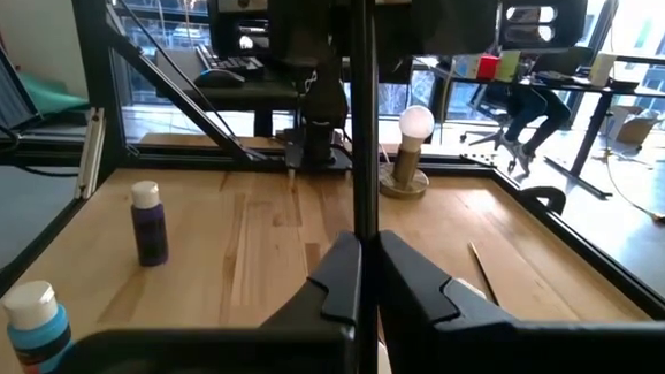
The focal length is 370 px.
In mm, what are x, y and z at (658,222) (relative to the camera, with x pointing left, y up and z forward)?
(-2236, -245, 2506)

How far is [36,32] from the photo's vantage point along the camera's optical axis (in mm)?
2960

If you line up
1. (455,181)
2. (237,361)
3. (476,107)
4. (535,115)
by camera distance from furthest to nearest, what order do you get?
1. (476,107)
2. (535,115)
3. (455,181)
4. (237,361)

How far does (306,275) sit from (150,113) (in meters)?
3.177

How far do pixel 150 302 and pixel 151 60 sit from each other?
395 mm

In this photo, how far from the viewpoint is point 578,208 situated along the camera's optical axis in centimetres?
258.2

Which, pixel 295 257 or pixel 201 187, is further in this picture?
pixel 201 187

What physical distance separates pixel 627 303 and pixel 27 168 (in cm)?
98.1

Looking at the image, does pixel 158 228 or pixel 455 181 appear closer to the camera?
pixel 158 228

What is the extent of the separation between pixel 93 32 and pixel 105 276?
371mm

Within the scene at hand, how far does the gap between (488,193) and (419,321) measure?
27.67 inches

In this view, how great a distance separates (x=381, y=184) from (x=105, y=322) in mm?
448

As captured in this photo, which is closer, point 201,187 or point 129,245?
point 129,245

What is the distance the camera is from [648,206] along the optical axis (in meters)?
2.692

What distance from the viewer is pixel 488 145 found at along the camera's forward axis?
11.182 feet

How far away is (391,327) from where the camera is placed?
8.2 cm

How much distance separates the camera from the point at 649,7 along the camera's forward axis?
3648mm

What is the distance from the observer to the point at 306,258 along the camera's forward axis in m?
0.485

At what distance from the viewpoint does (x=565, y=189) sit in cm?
285.5

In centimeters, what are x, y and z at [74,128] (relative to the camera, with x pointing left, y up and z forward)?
(203.2, 46.2, 293.0)

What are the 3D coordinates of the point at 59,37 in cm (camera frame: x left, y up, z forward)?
(221.5, 121.3, 300.3)

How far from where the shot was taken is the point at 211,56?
1.174m

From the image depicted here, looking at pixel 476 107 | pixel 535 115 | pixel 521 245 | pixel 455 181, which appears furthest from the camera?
pixel 476 107
